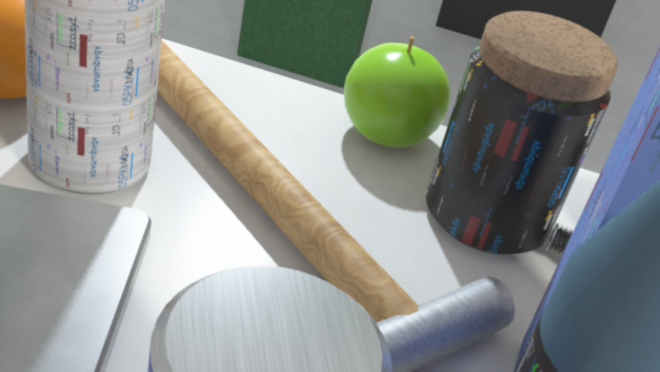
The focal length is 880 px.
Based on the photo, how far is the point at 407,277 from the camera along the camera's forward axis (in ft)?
1.535

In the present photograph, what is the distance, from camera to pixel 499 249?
1.598 ft

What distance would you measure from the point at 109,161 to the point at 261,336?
22.0 centimetres

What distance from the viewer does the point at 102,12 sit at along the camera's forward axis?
404 mm

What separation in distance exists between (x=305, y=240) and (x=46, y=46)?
0.516 feet

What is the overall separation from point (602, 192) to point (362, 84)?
214mm

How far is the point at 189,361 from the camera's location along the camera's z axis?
254mm

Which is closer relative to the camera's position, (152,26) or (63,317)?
(63,317)

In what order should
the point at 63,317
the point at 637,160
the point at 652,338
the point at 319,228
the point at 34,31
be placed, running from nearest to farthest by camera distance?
the point at 652,338
the point at 637,160
the point at 63,317
the point at 34,31
the point at 319,228

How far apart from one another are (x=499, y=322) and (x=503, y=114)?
0.103 metres

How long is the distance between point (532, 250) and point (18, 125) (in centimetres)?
30.1

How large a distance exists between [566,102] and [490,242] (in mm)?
91

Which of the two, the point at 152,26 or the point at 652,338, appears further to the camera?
the point at 152,26

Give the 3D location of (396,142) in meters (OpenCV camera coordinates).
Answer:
(0.041, -0.027, 0.541)

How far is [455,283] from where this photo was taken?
471 mm

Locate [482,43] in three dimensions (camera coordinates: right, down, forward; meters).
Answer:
(0.078, -0.073, 0.455)

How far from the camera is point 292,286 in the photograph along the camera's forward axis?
0.941ft

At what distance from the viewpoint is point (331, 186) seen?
20.40 inches

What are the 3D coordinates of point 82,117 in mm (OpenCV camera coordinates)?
(-122, -34, 437)

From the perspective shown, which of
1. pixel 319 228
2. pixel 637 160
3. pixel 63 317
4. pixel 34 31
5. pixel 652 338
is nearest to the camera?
pixel 652 338

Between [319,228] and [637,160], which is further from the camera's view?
[319,228]

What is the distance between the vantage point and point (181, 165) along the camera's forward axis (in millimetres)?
507

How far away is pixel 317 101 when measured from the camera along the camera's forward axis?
1.934 feet
